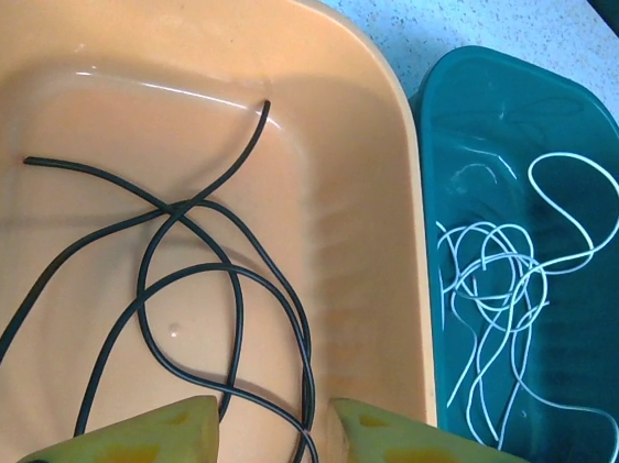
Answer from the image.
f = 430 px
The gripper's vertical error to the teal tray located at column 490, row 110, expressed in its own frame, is 40 millimetres up.
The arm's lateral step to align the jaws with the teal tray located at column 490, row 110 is 124 millimetres to the right.
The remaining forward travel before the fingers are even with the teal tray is 192 millimetres.
